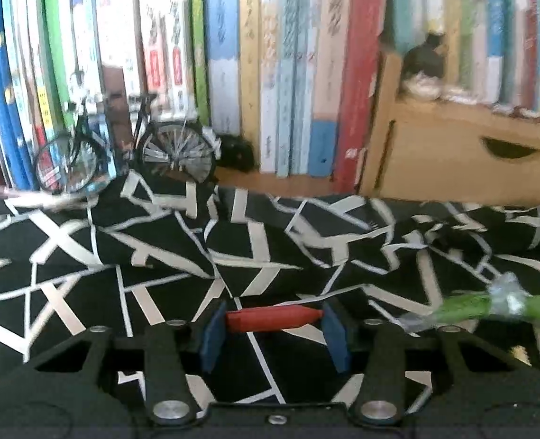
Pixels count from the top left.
Distance of the point at (18,112) from the lens?
25.5cm.
Distance of the small red wrapper located at (275,319) from the lens?
13.8cm.
Distance of the miniature bicycle located at (128,150) from the lens?
29.5cm.
Distance of the black-and-white cloth located at (42,283) from the lens?
21.3cm.
Distance of the green wrapper located at (517,307) from the lens?
18.2cm.
Distance of the point at (240,280) from the lens?
21.0cm.
Find the distance between the point at (87,217) and the camera.
26.3cm.
